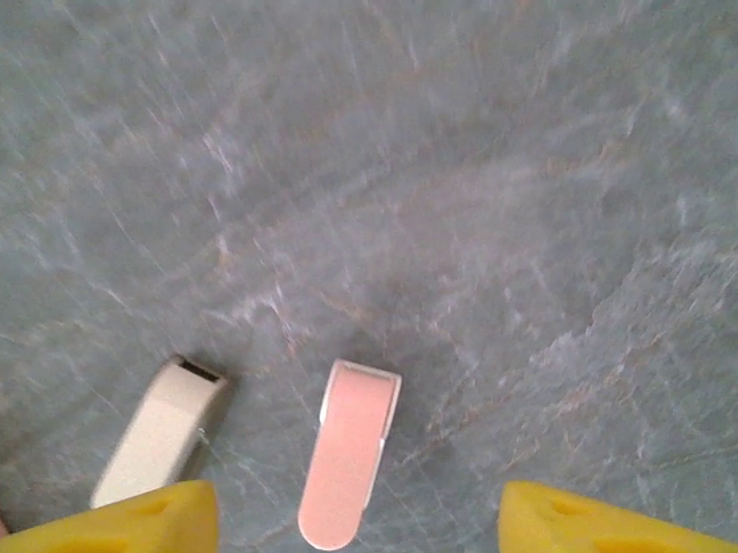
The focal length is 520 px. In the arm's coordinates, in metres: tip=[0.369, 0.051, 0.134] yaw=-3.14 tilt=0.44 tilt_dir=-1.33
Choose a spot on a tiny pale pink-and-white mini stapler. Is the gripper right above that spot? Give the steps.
Tiny pale pink-and-white mini stapler: at (361, 394)
Going straight down, the gripper lands at: (387, 400)
Error right in the image: about -0.009 m
Error up in the image: about 0.002 m
Image right, in the arm's axes = (cos(yaw), sin(yaw)) = (cos(-3.14), sin(-3.14)) = (-1.000, -0.002)
Image up, in the arm's axes = (-sin(yaw), cos(yaw)) = (0.002, -1.000)
Move = error right * image right + error up * image up = -0.009 * (-1.000, -0.002) + 0.002 * (0.002, -1.000) = (0.009, -0.002) m
New position = tip + move = (0.369, 0.051) + (0.009, -0.002) = (0.378, 0.049) m
Distance to move = sqrt(0.009^2 + (-0.002)^2) = 0.009 m
Lined up (within 0.02 m)? 0.009 < 0.02, so yes
